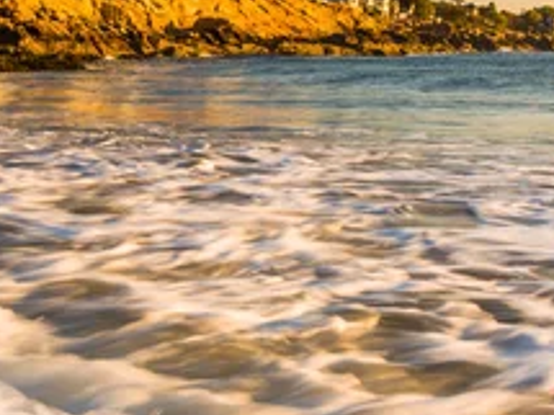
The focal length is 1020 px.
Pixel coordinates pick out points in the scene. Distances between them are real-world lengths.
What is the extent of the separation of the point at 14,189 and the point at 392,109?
45.9 ft

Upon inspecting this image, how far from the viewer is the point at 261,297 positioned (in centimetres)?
487

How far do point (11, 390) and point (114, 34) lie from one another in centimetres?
6952

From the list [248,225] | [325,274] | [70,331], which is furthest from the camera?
[248,225]

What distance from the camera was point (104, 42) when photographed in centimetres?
6698

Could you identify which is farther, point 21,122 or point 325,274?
point 21,122

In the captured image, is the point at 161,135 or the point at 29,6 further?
the point at 29,6

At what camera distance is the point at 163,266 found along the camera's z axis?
5.48 metres

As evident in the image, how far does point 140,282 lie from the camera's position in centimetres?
511

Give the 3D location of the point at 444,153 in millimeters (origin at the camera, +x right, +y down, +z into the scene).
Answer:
(1855, -620, 11780)

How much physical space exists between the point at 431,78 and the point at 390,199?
112ft

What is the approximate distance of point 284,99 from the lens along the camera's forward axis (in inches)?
990

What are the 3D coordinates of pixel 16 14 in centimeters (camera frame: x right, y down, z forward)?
(-1601, -1191, 6081)

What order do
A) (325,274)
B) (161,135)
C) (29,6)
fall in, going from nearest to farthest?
(325,274) → (161,135) → (29,6)

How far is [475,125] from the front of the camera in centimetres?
1682

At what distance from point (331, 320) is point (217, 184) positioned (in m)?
4.25

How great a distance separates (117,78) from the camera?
116 ft

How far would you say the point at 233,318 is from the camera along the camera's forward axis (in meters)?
4.50

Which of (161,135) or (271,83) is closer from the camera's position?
(161,135)

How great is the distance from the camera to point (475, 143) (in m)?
13.3

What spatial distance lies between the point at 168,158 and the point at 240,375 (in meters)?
7.03

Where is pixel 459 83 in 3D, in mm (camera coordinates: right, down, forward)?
(6414, -4435, 37175)

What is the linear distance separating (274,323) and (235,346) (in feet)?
1.22
